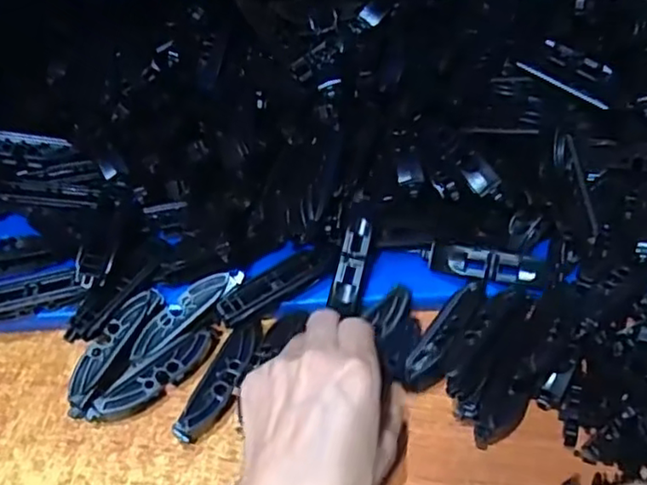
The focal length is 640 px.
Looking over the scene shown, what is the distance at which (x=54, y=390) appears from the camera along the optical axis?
1.238ft

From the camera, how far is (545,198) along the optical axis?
15.07 inches

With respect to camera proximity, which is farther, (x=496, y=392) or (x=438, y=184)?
(x=438, y=184)

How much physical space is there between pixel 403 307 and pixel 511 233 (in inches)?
3.34

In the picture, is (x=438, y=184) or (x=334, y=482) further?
(x=438, y=184)

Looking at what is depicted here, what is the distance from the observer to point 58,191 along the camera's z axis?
43.3 cm

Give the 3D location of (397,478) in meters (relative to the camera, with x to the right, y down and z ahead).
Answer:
(0.039, 0.125, 0.340)

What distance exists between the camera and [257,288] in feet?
1.250

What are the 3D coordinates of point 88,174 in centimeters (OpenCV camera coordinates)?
(-16.2, -4.7, 44.5)

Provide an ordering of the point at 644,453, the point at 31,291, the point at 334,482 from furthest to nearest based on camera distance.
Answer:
1. the point at 31,291
2. the point at 644,453
3. the point at 334,482

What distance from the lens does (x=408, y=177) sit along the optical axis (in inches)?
15.26

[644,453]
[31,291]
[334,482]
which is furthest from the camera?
[31,291]

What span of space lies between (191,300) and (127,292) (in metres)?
0.038

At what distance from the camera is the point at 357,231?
38.4cm

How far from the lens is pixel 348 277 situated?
15.00 inches

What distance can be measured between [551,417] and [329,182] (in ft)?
0.602

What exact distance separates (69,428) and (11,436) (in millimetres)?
31

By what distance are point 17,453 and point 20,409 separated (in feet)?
0.087

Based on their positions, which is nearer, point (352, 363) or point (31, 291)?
point (352, 363)

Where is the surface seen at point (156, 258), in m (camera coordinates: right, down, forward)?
(-0.103, 0.010, 0.396)

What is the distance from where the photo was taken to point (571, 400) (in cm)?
36.1

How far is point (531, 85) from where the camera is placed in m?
0.412

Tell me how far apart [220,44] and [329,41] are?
0.082 meters
